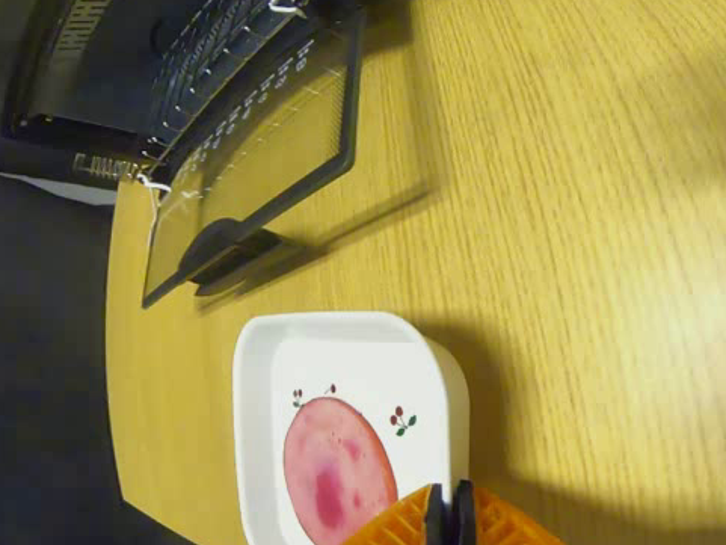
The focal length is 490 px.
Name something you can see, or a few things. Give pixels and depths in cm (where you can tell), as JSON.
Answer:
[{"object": "oven", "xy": [210, 26]}, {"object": "thin slice", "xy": [338, 474], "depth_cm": 19.2}]

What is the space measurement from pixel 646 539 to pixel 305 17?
11.08 inches

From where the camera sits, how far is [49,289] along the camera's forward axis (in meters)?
0.910

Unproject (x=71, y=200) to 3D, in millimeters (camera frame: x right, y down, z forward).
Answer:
(-683, -197, 991)

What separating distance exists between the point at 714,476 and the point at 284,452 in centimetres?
18.8

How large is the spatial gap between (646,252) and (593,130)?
0.173 ft

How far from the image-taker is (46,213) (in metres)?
0.944

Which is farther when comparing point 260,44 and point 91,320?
point 91,320

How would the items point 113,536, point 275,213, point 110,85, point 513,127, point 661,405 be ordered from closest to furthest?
point 661,405
point 513,127
point 275,213
point 110,85
point 113,536

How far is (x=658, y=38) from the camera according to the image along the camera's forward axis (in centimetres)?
13.0

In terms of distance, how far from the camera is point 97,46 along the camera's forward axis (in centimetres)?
35.4

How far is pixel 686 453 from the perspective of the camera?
4.34 inches

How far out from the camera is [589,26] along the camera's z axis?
0.152 m

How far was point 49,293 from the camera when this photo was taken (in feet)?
2.978

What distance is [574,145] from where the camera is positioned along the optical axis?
153mm

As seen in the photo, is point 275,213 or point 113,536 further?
point 113,536

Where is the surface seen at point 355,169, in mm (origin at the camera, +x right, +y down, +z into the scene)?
(-5, -59, 243)

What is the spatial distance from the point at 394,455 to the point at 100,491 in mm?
1016
